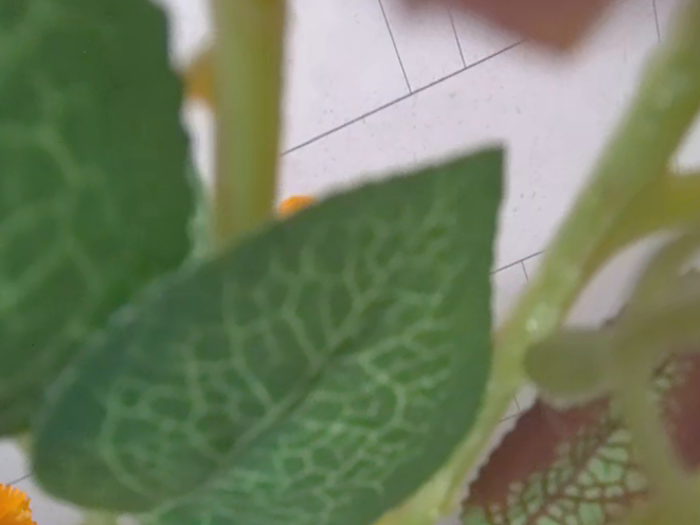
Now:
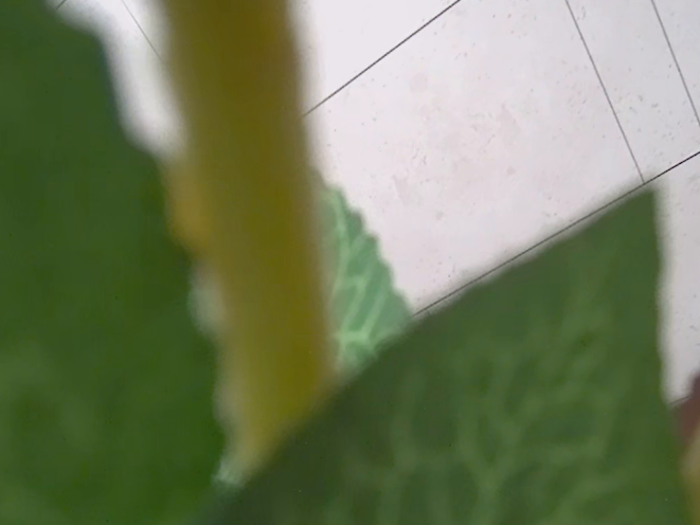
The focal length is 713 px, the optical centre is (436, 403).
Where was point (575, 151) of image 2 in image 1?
[353, 54]
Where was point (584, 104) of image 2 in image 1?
[362, 9]
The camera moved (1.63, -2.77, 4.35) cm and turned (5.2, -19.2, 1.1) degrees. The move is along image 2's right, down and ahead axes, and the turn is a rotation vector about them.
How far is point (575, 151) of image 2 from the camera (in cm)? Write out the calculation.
In image 1: (353, 54)
Lens distortion: small, but non-square pixels can throw off triangulation
Depth by eye ~ 40.7 cm
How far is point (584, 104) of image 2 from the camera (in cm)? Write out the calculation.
In image 1: (362, 9)
Lens distortion: small, but non-square pixels can throw off triangulation
Depth by eye ~ 39.5 cm
